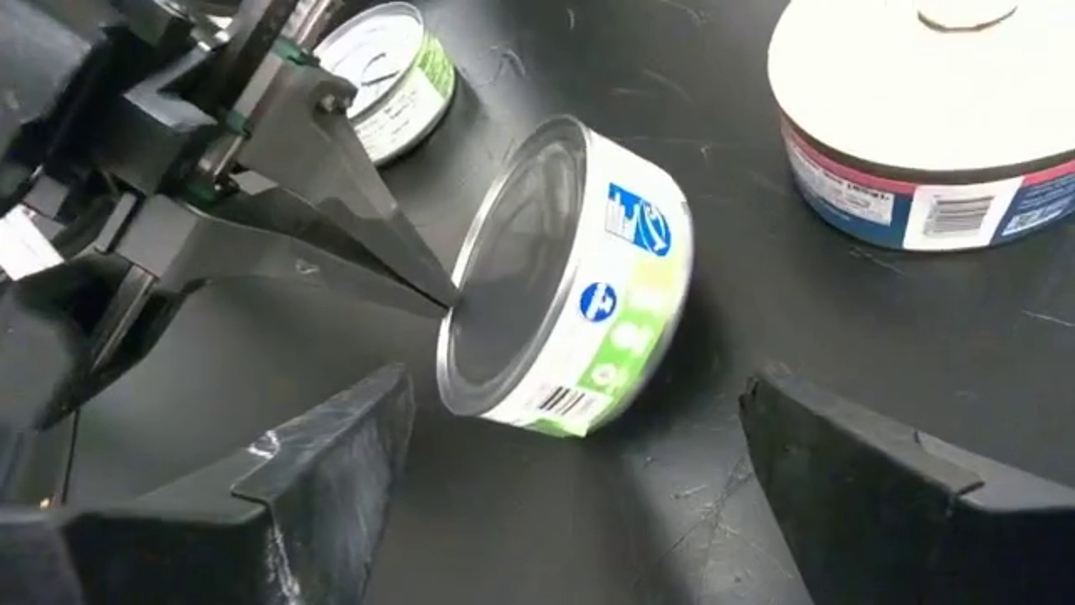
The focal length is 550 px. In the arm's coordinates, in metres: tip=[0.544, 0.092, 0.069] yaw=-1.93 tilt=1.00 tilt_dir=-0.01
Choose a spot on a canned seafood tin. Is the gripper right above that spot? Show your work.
Canned seafood tin: pixel (563, 278)
Going straight down, the gripper lands at: (674, 465)
Gap right in the picture ≈ -0.004 m
Gap up in the picture ≈ 0.027 m
Picture right, in the arm's axes = (cos(yaw), sin(yaw)) = (cos(-1.93), sin(-1.93)) = (-0.352, -0.936)
Picture up, in the arm's axes = (-sin(yaw), cos(yaw)) = (0.936, -0.352)
Move = gap right × picture right + gap up × picture up = -0.004 × (-0.352, -0.936) + 0.027 × (0.936, -0.352) = (0.027, -0.006) m
Goal = tip + move = (0.544, 0.092) + (0.027, -0.006) = (0.571, 0.086) m
Length of the move = √(0.027² + (-0.006)²) = 0.028 m
Lined up (within 0.02 m)? 0.028 ≥ 0.02, so no
